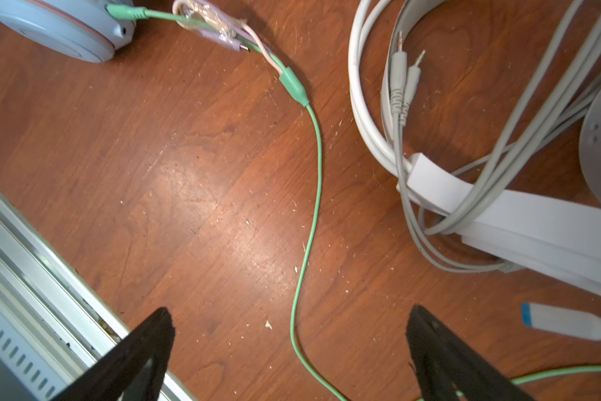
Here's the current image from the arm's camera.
Question: From the camera's view, a person staring at the blue ear cup @ x=55, y=18 hears 'look at the white headphones @ x=512, y=212'. Which way do they turn, right or left?
Answer: right

Question: For an observer opposite the camera and looking at it, does the white headphones @ x=512, y=212 appear to the left of the blue ear cup @ x=55, y=18?
Answer: yes

